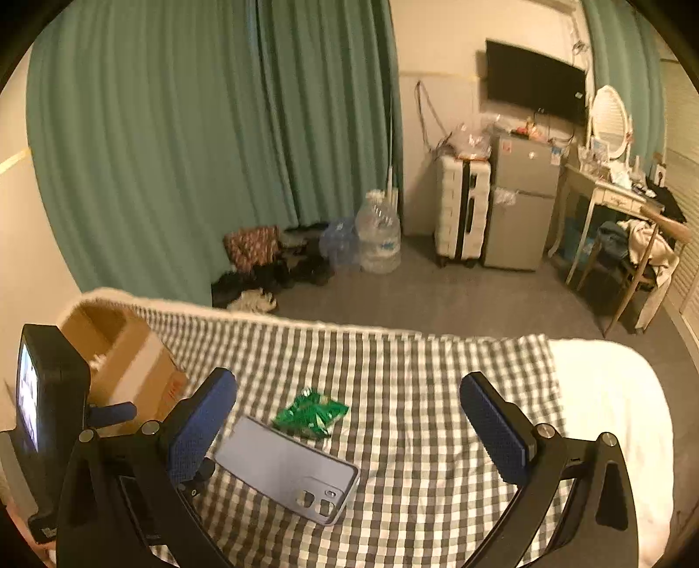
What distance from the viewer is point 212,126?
3.633 feet

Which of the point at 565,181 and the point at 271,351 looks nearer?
the point at 271,351

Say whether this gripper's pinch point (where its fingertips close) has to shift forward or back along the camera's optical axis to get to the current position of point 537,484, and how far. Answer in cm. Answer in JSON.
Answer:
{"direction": "back", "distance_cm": 8.7}

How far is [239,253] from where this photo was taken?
4.999ft

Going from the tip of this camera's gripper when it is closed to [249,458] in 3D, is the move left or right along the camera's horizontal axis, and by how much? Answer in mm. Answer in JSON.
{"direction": "left", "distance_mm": 115}

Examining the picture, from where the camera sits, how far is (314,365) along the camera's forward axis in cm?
34.6

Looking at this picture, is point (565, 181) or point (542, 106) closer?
point (542, 106)

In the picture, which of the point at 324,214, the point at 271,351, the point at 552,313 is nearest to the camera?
the point at 271,351

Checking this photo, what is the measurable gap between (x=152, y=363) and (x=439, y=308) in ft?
3.927

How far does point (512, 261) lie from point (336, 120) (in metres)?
1.415

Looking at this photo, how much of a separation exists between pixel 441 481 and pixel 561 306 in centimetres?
141.6

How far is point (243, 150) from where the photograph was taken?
1408 mm

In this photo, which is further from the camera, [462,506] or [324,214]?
[324,214]

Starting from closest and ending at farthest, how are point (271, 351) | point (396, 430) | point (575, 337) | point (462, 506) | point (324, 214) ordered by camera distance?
point (462, 506) < point (396, 430) < point (271, 351) < point (575, 337) < point (324, 214)

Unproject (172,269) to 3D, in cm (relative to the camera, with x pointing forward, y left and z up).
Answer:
(100.2, 78.2, 10.3)

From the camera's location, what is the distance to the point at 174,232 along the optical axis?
993 mm

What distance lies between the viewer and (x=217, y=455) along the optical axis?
24.8 cm

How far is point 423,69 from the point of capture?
1.145m

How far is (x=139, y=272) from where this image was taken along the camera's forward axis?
83.7 centimetres

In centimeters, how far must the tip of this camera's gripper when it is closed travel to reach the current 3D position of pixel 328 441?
19.0

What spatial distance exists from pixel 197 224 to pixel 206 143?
0.449 m

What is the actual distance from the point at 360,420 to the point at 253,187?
5.511ft

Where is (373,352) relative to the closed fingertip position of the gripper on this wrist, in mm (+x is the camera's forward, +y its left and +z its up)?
(218, -30, -41)

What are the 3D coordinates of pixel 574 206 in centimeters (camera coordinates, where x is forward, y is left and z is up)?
(127.3, -151.3, 58.2)

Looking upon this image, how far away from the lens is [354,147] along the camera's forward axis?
161.1 cm

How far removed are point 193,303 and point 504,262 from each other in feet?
5.555

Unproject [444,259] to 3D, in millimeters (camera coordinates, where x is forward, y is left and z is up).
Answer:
(1489, -549, 194)
